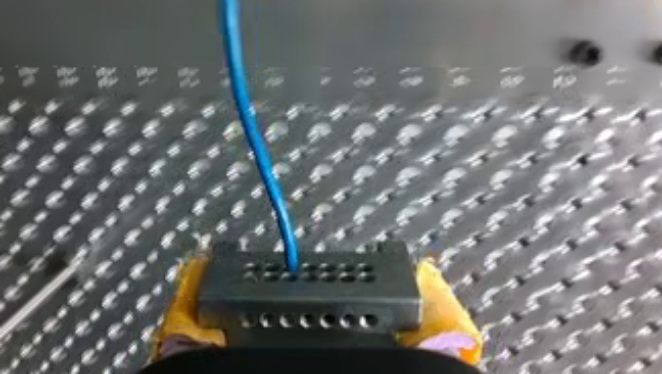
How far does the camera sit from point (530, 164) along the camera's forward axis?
0.270 m

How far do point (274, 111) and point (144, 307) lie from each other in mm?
138

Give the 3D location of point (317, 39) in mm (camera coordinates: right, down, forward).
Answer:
(-6, -62, 263)

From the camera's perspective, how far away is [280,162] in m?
0.287

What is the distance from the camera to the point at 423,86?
0.865 ft

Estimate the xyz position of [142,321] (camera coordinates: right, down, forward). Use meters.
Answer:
(-0.105, 0.075, 0.335)

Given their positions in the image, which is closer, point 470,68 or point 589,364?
point 470,68

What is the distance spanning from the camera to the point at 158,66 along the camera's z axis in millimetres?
277

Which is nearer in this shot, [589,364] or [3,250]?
[589,364]

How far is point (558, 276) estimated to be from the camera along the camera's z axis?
0.288m

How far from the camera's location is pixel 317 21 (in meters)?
0.260

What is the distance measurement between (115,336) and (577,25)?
0.280 metres

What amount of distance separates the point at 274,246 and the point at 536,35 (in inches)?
5.93

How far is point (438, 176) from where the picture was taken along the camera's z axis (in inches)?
10.94

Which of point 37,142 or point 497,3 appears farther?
point 37,142

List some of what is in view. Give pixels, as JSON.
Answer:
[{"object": "connector", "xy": [309, 291]}]

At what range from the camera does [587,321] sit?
0.294 m

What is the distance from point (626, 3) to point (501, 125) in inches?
2.50
